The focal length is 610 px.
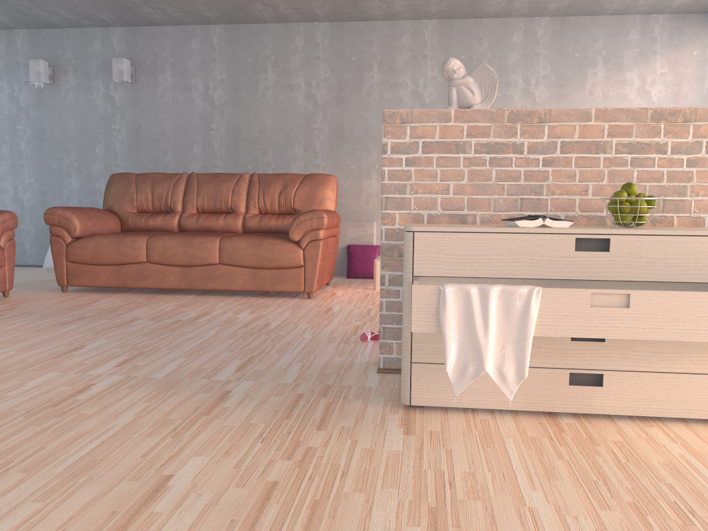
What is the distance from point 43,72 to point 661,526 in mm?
6691

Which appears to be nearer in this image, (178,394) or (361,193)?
(178,394)

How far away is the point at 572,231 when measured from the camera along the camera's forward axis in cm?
193

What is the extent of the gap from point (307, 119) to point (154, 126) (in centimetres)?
159

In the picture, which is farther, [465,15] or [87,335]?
[465,15]

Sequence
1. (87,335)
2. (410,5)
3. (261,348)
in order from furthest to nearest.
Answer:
(410,5) > (87,335) > (261,348)

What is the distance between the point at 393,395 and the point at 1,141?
604 cm

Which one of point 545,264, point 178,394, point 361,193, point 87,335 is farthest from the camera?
point 361,193

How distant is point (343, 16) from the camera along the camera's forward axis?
5.79 meters

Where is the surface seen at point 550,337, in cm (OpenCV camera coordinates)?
(63, 23, 197)

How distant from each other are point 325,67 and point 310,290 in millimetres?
2639

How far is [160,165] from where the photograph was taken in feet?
20.7

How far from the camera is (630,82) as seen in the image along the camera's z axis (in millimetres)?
5716

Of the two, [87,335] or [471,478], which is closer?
[471,478]

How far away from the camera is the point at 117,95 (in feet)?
20.6

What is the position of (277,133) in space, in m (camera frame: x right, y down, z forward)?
(-0.76, -1.33, 6.14)

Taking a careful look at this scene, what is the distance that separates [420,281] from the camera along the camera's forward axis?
2.14 m

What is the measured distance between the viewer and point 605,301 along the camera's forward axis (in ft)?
5.72

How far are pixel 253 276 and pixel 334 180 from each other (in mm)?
1218

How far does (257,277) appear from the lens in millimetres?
4499

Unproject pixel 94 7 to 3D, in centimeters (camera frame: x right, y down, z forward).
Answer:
(-237, -236, 561)

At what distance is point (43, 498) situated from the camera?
1.41 meters

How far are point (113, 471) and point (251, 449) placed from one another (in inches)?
14.1
